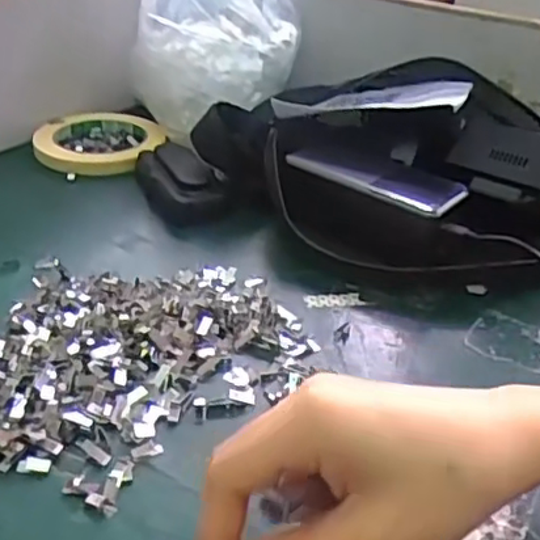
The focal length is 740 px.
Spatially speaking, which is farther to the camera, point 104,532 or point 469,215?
point 469,215

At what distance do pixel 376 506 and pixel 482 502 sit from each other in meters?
0.037

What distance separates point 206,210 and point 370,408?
1.019ft

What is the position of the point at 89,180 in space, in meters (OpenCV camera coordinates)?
(-0.147, -0.074, 0.611)

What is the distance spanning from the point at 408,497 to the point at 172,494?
12.6cm

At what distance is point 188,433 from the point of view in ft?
1.206

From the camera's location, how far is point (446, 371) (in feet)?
1.351

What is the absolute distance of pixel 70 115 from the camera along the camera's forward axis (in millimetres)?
678

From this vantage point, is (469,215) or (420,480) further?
(469,215)

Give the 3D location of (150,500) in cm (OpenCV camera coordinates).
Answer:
(-5.2, 10.0, 33.6)

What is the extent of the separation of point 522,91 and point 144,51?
1.037 ft

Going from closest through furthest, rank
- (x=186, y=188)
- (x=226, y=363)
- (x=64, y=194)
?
(x=226, y=363)
(x=186, y=188)
(x=64, y=194)

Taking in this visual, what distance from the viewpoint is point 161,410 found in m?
0.375

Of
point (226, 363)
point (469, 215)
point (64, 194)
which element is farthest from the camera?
point (64, 194)

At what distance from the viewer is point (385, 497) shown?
25.3 centimetres

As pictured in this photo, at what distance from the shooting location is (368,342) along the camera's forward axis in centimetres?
43.0

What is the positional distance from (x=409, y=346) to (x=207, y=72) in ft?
0.981

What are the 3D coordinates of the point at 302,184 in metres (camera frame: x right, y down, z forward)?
(0.023, -0.060, 0.515)

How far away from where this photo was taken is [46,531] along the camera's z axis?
31.9 centimetres

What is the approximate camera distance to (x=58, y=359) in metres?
0.393

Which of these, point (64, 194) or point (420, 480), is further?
point (64, 194)

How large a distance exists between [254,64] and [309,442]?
16.56 inches

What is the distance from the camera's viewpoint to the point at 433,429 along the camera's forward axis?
0.840 ft
